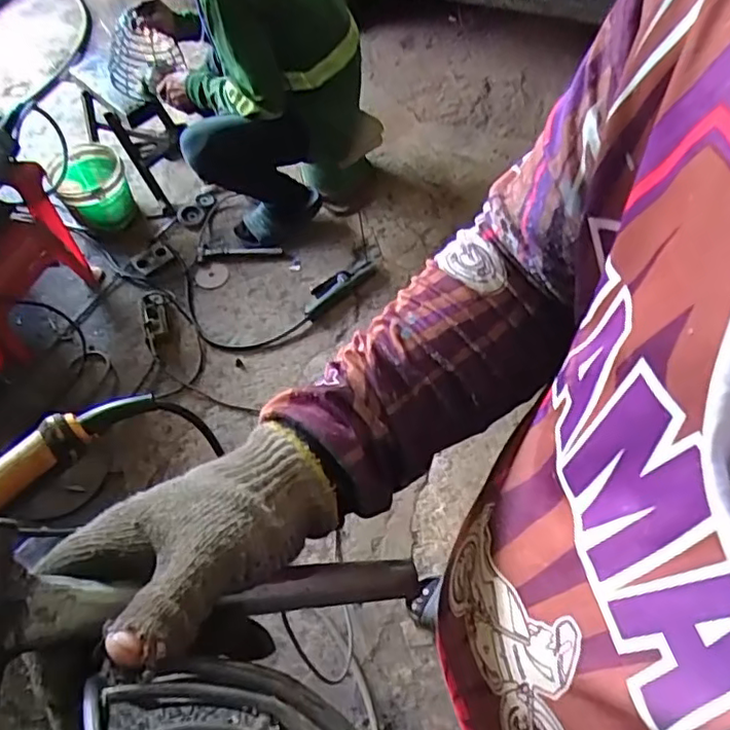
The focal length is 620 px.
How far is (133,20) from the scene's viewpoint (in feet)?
4.316

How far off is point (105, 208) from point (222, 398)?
613 mm

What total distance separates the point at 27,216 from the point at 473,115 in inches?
49.64

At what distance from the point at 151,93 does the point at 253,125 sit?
1.068 feet

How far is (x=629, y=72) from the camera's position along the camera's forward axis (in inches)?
9.38

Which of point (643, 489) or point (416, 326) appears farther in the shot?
point (416, 326)

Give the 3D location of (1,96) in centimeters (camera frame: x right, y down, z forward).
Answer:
(-114.6, -84.8, 193.9)

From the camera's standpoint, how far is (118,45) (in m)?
1.353

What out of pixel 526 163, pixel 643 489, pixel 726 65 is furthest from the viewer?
pixel 526 163

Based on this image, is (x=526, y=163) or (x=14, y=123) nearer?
(x=526, y=163)

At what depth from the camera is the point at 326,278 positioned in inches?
62.98

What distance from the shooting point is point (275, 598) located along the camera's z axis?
311mm

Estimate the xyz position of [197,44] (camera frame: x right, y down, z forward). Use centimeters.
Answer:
(-41.5, -79.5, 152.7)

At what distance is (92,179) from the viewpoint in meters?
1.653

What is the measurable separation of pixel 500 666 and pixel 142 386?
137.7 centimetres

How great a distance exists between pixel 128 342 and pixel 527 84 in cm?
138.4

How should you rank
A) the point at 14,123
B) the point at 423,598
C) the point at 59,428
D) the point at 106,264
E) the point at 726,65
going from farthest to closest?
the point at 106,264 > the point at 14,123 > the point at 423,598 > the point at 59,428 > the point at 726,65

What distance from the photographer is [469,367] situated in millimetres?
346

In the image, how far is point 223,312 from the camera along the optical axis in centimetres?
156.7

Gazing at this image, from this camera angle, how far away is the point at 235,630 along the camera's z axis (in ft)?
0.926

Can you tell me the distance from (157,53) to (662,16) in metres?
1.465

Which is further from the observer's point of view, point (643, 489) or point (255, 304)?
point (255, 304)

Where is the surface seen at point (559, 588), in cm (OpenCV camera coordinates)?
(8.4, 9.6, 26.4)
